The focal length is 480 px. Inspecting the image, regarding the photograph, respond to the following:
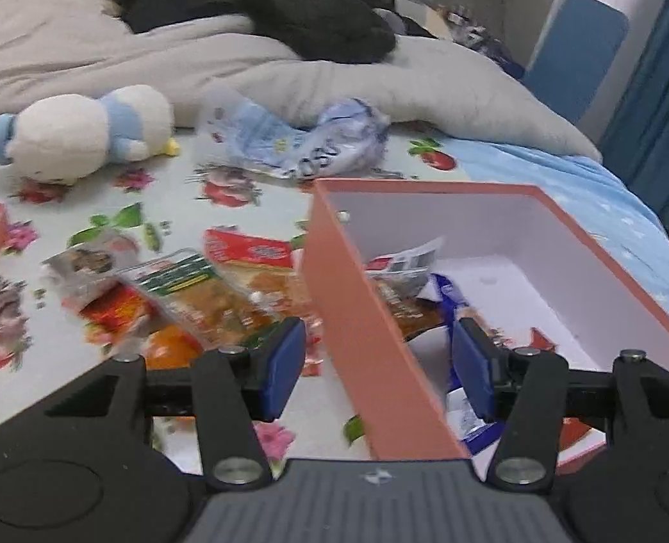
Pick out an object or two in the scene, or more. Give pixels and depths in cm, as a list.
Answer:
- plush toy [81,132]: 49.7 cm
- crumpled plastic bag [311,145]: 65.6 cm
- grey duvet [61,52]: 69.6 cm
- orange box [427,188]: 53.1 cm

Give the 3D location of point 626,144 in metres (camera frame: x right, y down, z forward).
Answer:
(1.581, -0.662, 2.189)

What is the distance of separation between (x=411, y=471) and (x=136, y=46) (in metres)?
0.849

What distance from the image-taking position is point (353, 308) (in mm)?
401

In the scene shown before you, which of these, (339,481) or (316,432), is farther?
(316,432)

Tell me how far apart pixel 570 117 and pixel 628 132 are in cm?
80.2

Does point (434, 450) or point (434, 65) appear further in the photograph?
point (434, 65)

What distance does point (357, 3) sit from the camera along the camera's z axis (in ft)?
3.433

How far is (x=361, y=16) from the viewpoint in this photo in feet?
3.214

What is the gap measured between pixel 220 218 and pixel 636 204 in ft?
2.879

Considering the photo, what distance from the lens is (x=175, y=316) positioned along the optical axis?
0.393m

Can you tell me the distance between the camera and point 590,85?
157.3cm

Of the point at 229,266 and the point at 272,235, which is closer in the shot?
the point at 229,266

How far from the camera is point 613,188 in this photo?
906mm

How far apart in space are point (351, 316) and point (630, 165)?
244.3 cm

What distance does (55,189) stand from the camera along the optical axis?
1.797 ft

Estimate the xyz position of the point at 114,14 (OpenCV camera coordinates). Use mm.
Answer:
(-520, -564, 896)

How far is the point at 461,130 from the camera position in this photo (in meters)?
0.900
